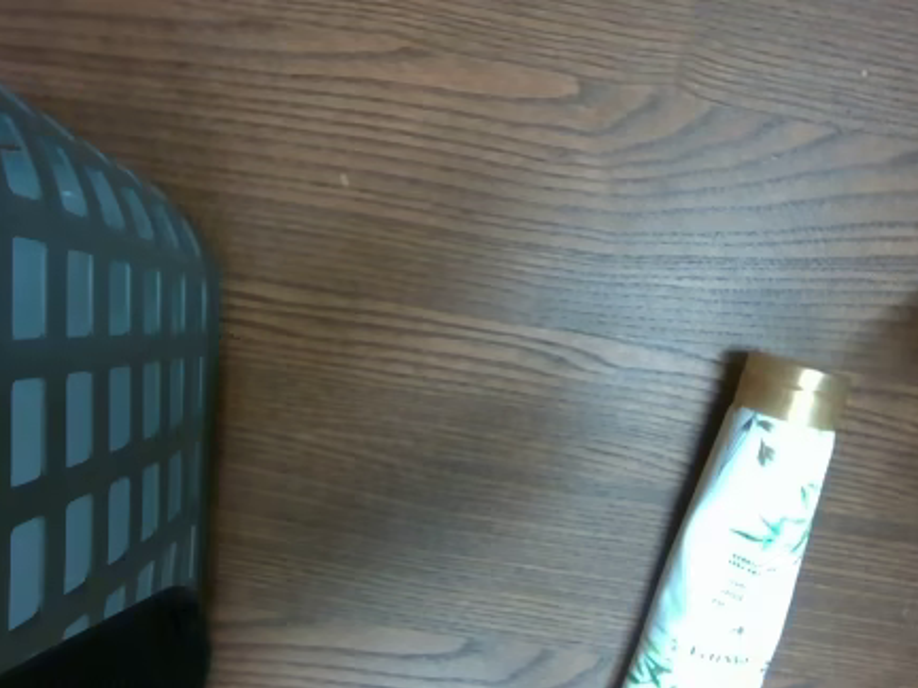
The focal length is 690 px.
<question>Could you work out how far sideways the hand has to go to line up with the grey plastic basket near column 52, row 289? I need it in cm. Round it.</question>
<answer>13 left</answer>
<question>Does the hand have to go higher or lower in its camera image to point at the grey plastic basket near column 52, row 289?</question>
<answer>up</answer>
